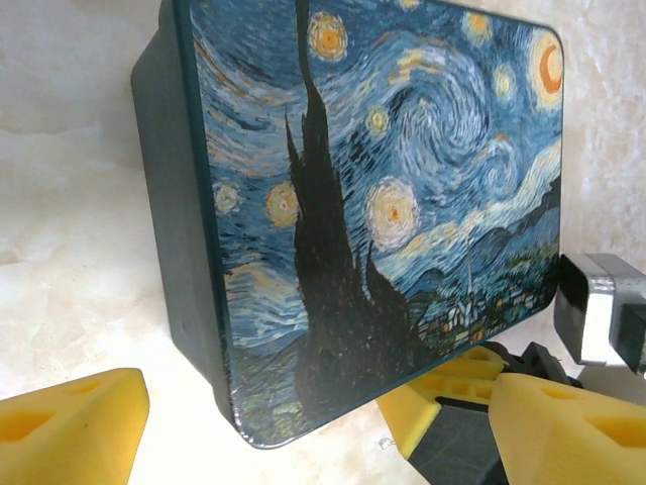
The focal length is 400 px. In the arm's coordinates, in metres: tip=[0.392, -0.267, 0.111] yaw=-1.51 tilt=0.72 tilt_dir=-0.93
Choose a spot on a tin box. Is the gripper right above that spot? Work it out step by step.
Tin box: at (403, 181)
Spot straight below the gripper: (277, 365)
Offset right in the picture ≈ 0.044 m
Offset up in the picture ≈ 0.052 m
Picture right, in the arm's axes = (cos(yaw), sin(yaw)) = (cos(-1.51), sin(-1.51)) = (0.061, -0.998)
Picture up, in the arm's axes = (-sin(yaw), cos(yaw)) = (0.998, 0.061)
Move = offset right × picture right + offset up × picture up = 0.044 × (0.061, -0.998) + 0.052 × (0.998, 0.061) = (0.055, -0.041) m
Goal = tip + move = (0.392, -0.267) + (0.055, -0.041) = (0.447, -0.308) m
Length of the move = √(0.055² + (-0.041)²) = 0.069 m
Lined up (within 0.02 m)? 0.069 ≥ 0.02, so no
